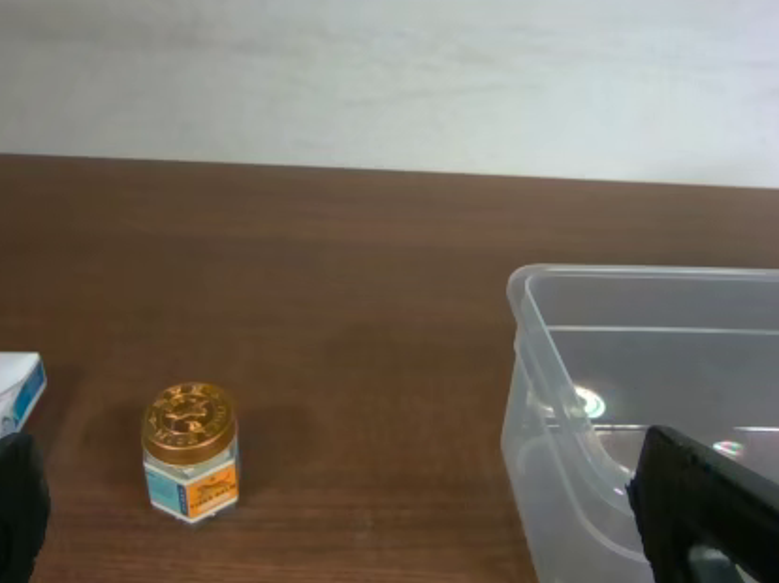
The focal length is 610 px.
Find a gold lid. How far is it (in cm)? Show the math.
Location: (190, 412)
Edge pixels: (143, 424), (236, 424)
Apparent size = 236 - 143 = 93 px
Real size ≈ 3.9 cm
Depth = focal length · real size / apparent size = 610 · 3.9 / 93 = 25.6 cm
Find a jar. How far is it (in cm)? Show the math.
Location: (190, 452)
Edge pixels: (190, 382), (190, 521)
Apparent size = 521 - 382 = 139 px
Real size ≈ 6.0 cm
Depth = focal length · real size / apparent size = 610 · 6.0 / 139 = 26.3 cm
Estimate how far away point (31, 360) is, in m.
0.317
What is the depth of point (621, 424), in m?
0.327
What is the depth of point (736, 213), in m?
0.577
